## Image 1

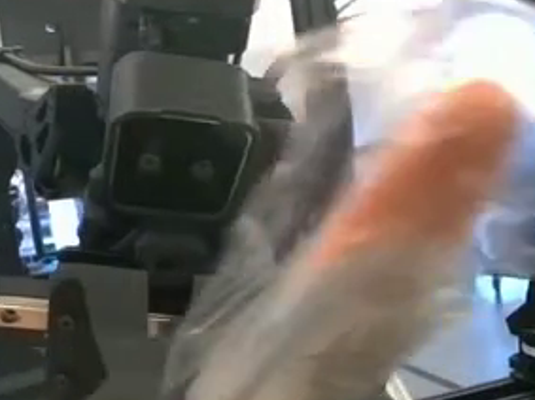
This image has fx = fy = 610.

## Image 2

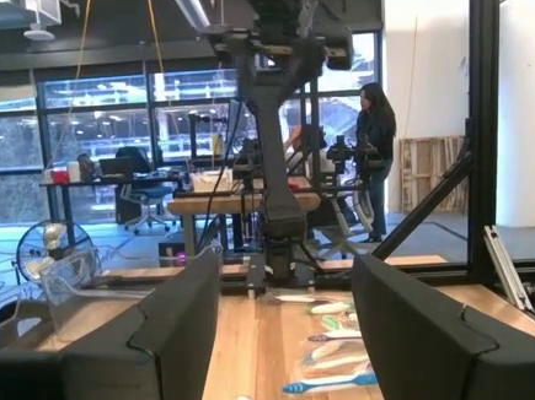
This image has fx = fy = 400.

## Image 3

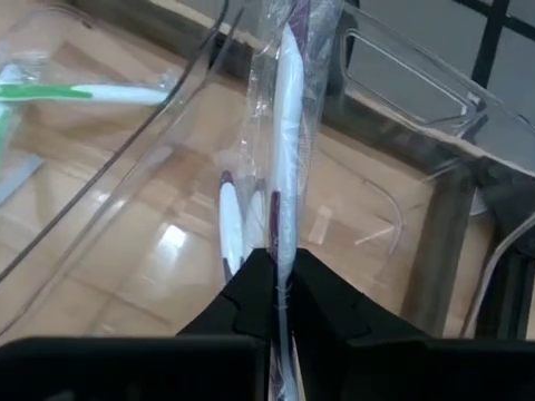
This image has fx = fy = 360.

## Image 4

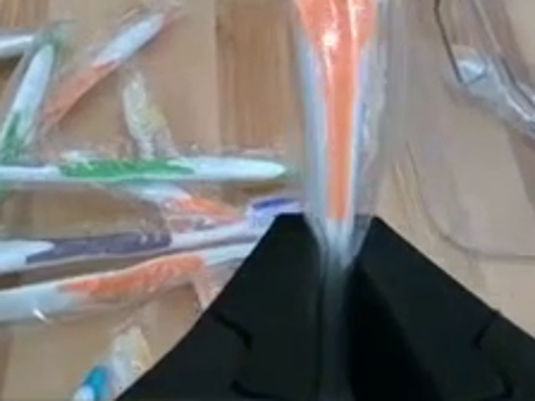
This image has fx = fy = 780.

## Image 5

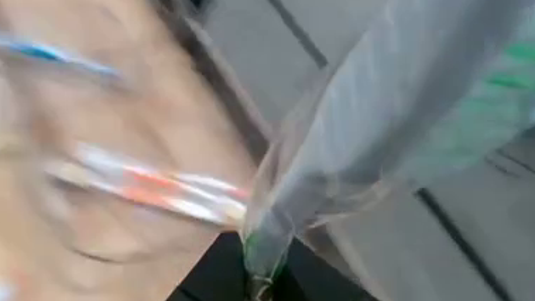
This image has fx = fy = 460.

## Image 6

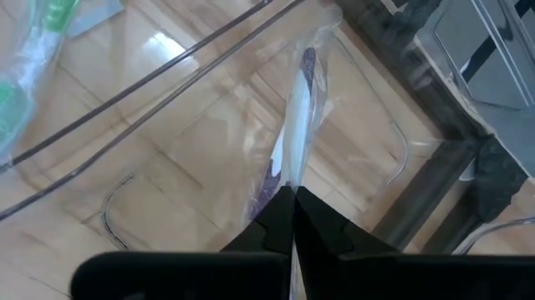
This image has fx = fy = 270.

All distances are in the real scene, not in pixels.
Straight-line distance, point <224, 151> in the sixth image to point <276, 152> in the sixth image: 1.6 inches.
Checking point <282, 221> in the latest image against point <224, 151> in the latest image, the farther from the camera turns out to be point <224, 151> in the latest image.
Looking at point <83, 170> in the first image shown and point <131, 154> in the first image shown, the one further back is point <83, 170> in the first image shown.
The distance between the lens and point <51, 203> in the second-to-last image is 15.7 inches.
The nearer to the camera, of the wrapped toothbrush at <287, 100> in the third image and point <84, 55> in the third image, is the wrapped toothbrush at <287, 100> in the third image.
